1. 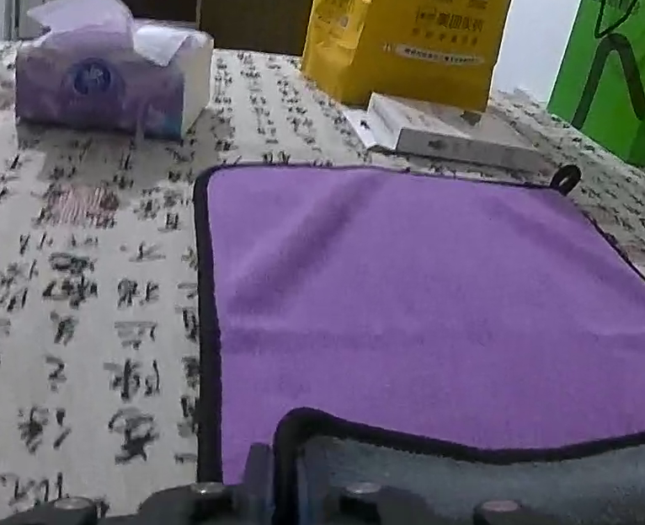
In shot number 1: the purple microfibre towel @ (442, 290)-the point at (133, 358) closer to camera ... The point at (133, 358)
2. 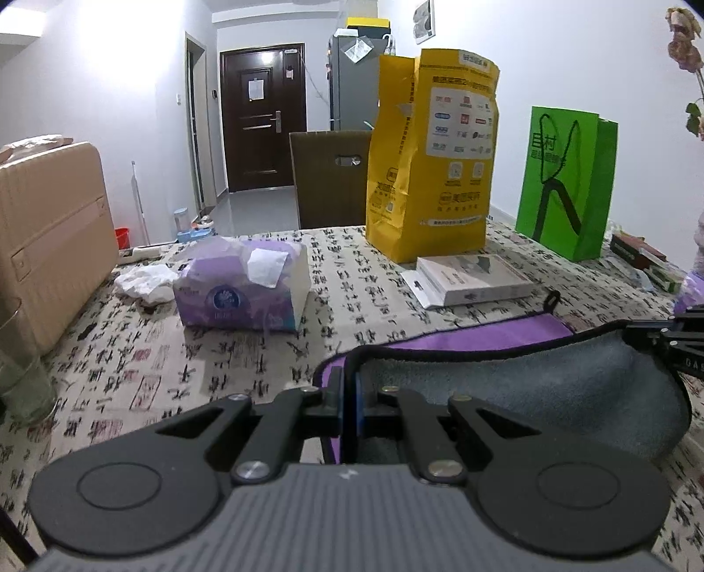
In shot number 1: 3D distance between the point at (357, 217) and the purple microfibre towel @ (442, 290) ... 78mm
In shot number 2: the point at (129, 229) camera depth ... 2276mm
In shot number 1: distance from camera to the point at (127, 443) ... 200mm
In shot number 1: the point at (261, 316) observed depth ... 270mm
